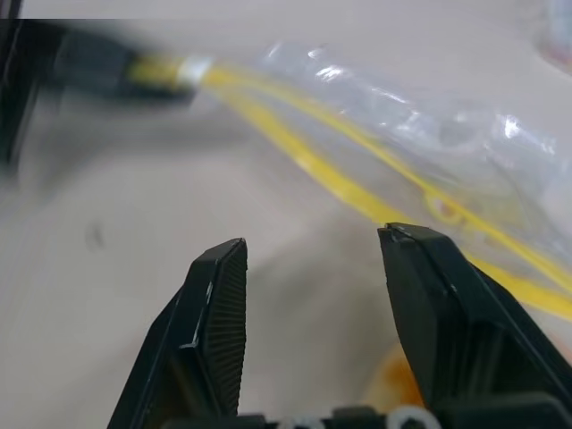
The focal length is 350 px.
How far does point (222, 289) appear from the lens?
0.244 ft

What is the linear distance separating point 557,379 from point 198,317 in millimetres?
61

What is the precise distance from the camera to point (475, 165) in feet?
0.691

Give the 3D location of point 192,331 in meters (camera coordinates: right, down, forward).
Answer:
(-0.017, 0.022, 0.064)

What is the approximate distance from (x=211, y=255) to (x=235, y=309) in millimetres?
14

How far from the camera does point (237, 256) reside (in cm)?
9.0

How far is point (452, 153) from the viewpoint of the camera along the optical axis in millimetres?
214

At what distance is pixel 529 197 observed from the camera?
19.9 cm

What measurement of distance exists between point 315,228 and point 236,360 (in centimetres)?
10.7

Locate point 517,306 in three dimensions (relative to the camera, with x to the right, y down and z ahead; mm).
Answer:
(43, 17, 65)

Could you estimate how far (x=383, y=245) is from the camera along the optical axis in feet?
0.325

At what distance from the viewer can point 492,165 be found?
0.211 m

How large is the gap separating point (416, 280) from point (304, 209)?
0.119 metres

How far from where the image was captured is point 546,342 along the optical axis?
0.061m

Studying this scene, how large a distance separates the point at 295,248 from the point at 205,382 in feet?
0.357

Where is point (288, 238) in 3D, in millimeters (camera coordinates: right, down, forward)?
(2, 13, 176)

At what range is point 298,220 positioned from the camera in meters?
0.184

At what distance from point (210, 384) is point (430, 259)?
4.9cm
